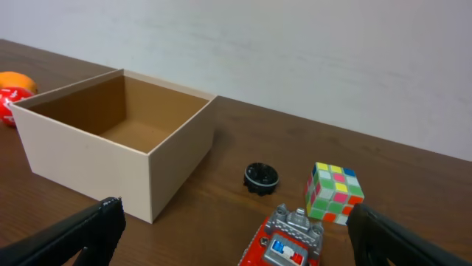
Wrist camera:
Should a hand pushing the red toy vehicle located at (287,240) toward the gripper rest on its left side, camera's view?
No.
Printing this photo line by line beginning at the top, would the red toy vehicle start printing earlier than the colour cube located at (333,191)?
No.
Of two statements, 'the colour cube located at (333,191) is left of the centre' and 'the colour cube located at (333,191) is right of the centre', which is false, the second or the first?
The first.
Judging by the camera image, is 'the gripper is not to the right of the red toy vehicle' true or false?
True.
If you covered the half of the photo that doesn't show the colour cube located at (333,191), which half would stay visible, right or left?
Right.
